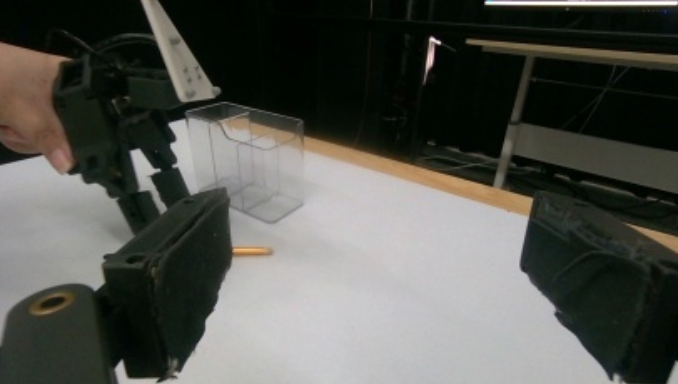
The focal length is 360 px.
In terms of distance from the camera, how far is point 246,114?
423mm

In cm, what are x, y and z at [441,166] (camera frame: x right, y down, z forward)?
(58.9, -14.8, 208.1)

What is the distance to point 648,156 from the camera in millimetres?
1337

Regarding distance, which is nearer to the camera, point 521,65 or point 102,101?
point 102,101

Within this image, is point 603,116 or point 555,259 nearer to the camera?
point 555,259

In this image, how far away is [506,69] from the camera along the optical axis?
73.95 inches

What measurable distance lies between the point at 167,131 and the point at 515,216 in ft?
1.241

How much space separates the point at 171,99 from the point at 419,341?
9.94 inches

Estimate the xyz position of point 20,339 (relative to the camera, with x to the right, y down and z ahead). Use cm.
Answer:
(-4.5, 2.1, 5.1)

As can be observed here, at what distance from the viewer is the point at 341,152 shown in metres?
0.631

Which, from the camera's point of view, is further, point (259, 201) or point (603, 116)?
point (603, 116)

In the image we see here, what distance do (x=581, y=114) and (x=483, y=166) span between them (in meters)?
0.553

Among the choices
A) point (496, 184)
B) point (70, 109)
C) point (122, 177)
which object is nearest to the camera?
point (70, 109)

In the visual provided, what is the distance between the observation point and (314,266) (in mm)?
332

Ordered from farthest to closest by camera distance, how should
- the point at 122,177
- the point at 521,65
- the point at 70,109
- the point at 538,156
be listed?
the point at 521,65, the point at 538,156, the point at 122,177, the point at 70,109

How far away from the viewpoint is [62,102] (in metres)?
0.238

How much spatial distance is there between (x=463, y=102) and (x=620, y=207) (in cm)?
93.4

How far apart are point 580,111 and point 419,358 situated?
181.3 centimetres

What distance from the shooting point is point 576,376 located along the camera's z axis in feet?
0.783

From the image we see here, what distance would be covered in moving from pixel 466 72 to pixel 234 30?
1245mm

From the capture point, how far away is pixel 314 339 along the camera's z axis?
260 millimetres

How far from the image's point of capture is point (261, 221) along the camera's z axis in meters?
0.397

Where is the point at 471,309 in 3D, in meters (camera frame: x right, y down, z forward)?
(0.106, 0.094, 0.289)
